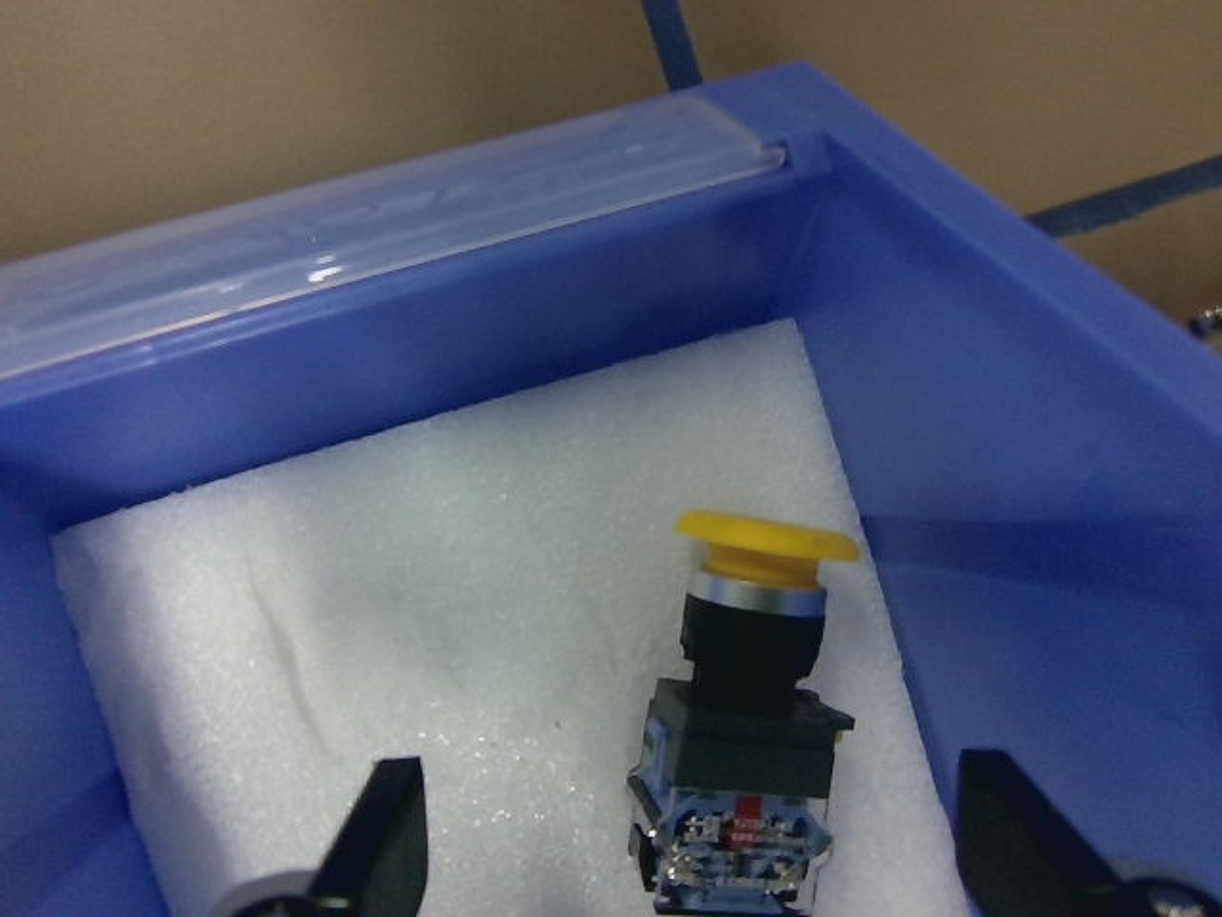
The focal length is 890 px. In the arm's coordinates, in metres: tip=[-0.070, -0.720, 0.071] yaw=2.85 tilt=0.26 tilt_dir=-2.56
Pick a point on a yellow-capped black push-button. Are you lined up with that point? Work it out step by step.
Yellow-capped black push-button: pixel (749, 734)
Going straight down, the gripper lands at: (672, 765)
Gap right in the picture ~ 0.015 m
Gap up in the picture ~ 0.006 m
Picture right, in the arm's axes = (cos(yaw), sin(yaw)) = (cos(2.85), sin(2.85)) = (-0.958, 0.287)
Picture up, in the arm's axes = (-sin(yaw), cos(yaw)) = (-0.287, -0.958)
Move = gap right * picture right + gap up * picture up = 0.015 * (-0.958, 0.287) + 0.006 * (-0.287, -0.958) = (-0.016, -0.001) m
Goal = tip + move = (-0.070, -0.720) + (-0.016, -0.001) = (-0.086, -0.721) m
Distance to move = sqrt((-0.016)**2 + (-0.001)**2) = 0.016 m
Lined up (within 0.02 m)? 0.016 < 0.02, so yes
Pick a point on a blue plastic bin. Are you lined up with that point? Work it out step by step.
Blue plastic bin: pixel (955, 287)
Going straight down, the gripper lands at: (672, 765)
Gap right in the picture ~ 0.042 m
Gap up in the picture ~ 0.085 m
Picture right, in the arm's axes = (cos(yaw), sin(yaw)) = (cos(2.85), sin(2.85)) = (-0.958, 0.287)
Picture up, in the arm's axes = (-sin(yaw), cos(yaw)) = (-0.287, -0.958)
Move = gap right * picture right + gap up * picture up = 0.042 * (-0.958, 0.287) + 0.085 * (-0.287, -0.958) = (-0.065, -0.069) m
Goal = tip + move = (-0.070, -0.720) + (-0.065, -0.069) = (-0.135, -0.789) m
Distance to move = sqrt((-0.065)**2 + (-0.069)**2) = 0.095 m
Lined up (within 0.02 m)? 0.095 >= 0.02, so no
